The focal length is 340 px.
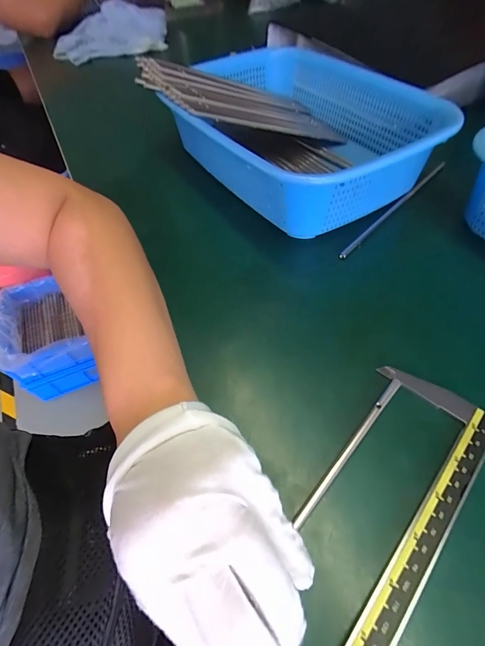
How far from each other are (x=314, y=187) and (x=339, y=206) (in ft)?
0.165

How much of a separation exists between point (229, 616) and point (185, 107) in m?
0.366

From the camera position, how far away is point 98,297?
0.225m

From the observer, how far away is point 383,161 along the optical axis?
26.3 cm

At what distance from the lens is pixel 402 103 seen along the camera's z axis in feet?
1.095

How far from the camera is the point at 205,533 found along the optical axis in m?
0.136

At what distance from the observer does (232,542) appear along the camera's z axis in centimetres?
13.9

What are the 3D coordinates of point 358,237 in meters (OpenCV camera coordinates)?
(0.106, -0.079, 0.314)

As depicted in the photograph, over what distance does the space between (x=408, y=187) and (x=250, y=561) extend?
1.145 feet

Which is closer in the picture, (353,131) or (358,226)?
(358,226)

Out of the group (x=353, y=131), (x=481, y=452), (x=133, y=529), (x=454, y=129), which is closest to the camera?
(x=133, y=529)

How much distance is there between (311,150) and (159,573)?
1.337ft

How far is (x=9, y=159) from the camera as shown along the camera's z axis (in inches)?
9.19

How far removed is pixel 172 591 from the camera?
0.432 ft

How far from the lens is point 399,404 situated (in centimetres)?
22.3

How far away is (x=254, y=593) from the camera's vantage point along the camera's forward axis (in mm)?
139

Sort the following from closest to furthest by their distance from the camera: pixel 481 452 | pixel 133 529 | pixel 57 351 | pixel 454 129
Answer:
pixel 133 529, pixel 481 452, pixel 454 129, pixel 57 351

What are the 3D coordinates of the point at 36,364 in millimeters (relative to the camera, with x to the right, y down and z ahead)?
(-517, 104, 863)

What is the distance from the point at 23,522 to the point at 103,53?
0.688 meters

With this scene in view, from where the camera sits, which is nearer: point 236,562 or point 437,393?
point 236,562

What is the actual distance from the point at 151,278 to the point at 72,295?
5.6 cm

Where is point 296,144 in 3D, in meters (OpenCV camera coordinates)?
(0.060, -0.198, 0.381)

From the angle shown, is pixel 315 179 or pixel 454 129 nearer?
pixel 315 179
